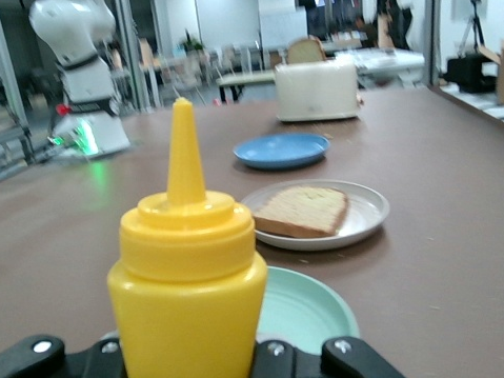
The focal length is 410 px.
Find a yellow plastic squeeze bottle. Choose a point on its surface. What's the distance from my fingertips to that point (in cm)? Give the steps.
Where the fingertips would meet: at (201, 317), depth ≈ 16.4 cm
Yellow plastic squeeze bottle: at (186, 305), depth ≈ 9.3 cm
Forward = object depth − fingertip depth = 9.3 − 16.4 = -7.1 cm
Right of the fingertips ≈ 0.1 cm
Down from the fingertips ≈ -2.8 cm
Total distance = √(forward² + right² + down²) = √((-7.1)² + 0.1² + (-2.8)²) = 7.6 cm
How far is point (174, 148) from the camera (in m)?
0.103
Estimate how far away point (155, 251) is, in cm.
9.4
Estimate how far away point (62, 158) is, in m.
1.090
